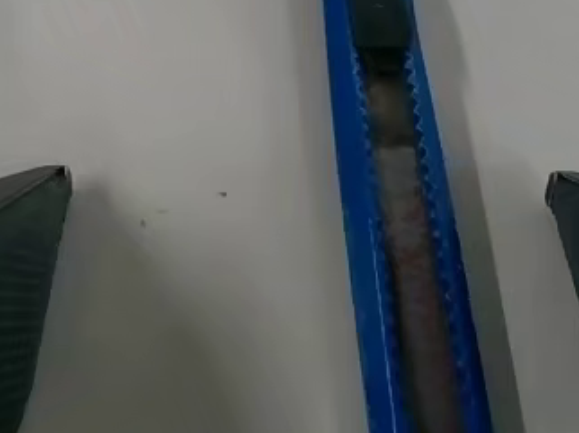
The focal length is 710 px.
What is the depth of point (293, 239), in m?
0.10
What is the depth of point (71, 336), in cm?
9.2
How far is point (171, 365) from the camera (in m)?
0.09
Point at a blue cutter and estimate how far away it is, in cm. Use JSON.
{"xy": [427, 401], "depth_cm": 8.4}
